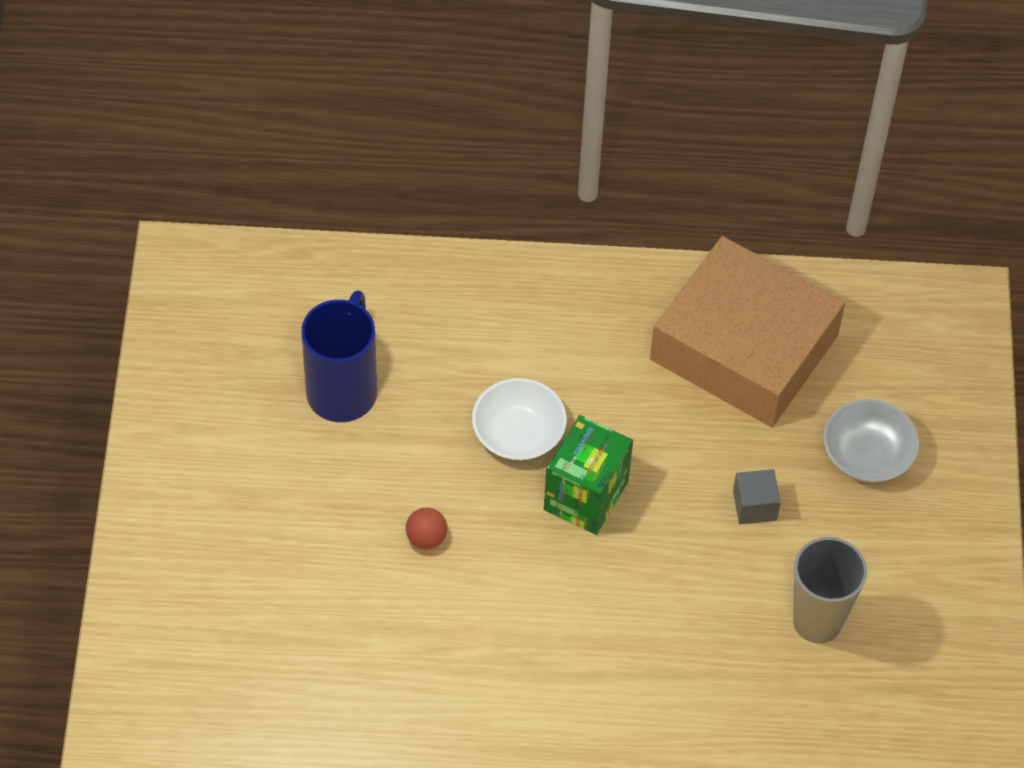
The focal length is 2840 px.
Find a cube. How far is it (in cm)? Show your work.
Position in the image: (756, 496)
Endpoints: (754, 471), (759, 522)
Apparent size = √((759 − 754)² + (522 − 471)²) = 51 px
Real size ≈ 4.9 cm
Depth = focal length × real size / apparent size = 2840 × 4.9 / 51 = 272.9 cm
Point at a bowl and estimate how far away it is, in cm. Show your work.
Position in the image: (871, 440)
Endpoints: (838, 408), (903, 472)
Apparent size = √((903 − 838)² + (472 − 408)²) = 91 px
Real size ≈ 8.8 cm
Depth = focal length × real size / apparent size = 2840 × 8.8 / 91 = 274.6 cm
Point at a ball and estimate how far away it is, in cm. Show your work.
Position in the image: (426, 528)
Endpoints: (406, 528), (447, 528)
Apparent size = 447 − 406 = 41 px
Real size ≈ 3.9 cm
Depth = focal length × real size / apparent size = 2840 × 3.9 / 41 = 270.1 cm
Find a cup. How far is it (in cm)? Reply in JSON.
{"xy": [826, 587], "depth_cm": 265.3}
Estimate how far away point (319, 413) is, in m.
2.764
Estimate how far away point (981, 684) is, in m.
2.634
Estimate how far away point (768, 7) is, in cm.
360.0
